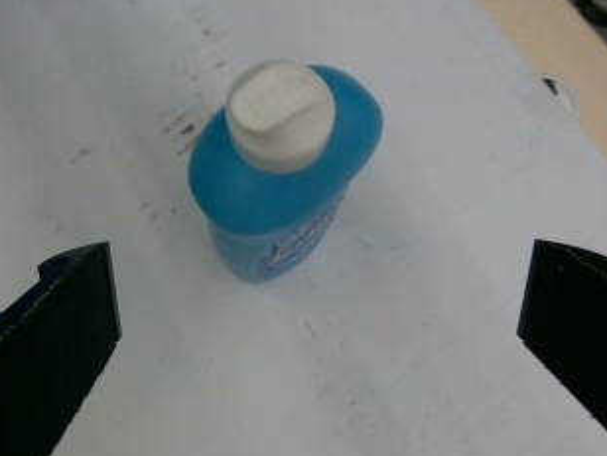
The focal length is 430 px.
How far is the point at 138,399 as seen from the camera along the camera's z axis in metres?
0.277

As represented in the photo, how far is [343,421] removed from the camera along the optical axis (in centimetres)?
28.7

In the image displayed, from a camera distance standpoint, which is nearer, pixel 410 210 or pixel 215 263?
pixel 215 263

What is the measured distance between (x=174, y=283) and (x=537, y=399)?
0.859 ft

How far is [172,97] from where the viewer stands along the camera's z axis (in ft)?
1.075

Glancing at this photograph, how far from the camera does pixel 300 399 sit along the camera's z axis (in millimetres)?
287

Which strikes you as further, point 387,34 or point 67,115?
point 387,34

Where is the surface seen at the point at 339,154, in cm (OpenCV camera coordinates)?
(1.2, -2.5, 15.0)

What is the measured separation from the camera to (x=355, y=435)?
286 mm

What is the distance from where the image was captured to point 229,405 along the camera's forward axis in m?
0.282

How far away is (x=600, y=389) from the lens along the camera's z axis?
79mm

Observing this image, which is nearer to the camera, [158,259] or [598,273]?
[598,273]

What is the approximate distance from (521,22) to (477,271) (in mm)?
227

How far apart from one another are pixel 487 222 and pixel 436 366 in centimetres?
11.2

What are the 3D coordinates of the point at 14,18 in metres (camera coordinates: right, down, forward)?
(-0.236, -0.171, 0.331)

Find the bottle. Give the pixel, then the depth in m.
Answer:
[278, 180], 0.141 m

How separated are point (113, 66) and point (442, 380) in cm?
33.9

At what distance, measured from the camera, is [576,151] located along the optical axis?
34.7 centimetres
